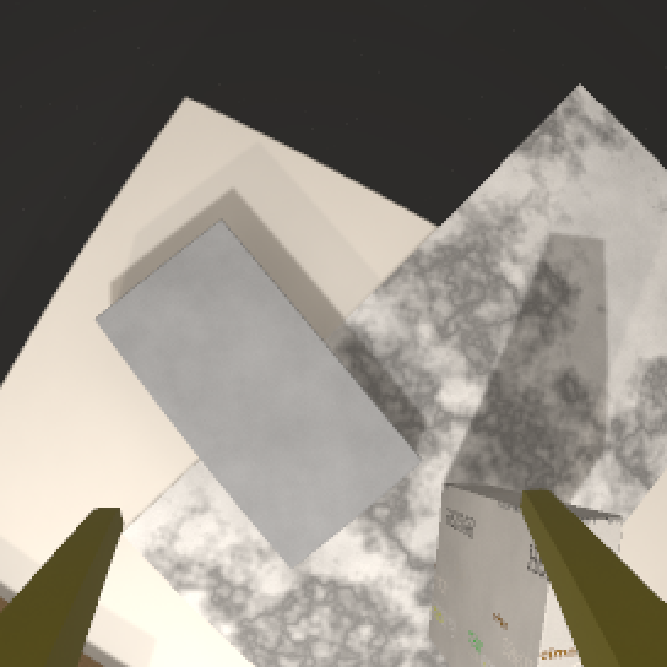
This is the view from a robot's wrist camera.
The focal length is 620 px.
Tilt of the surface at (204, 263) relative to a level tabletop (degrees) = 0
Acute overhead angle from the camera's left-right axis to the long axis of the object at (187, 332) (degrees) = 50
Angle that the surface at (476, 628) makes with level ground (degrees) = 90
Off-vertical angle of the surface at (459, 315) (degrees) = 90
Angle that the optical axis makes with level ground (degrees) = 80
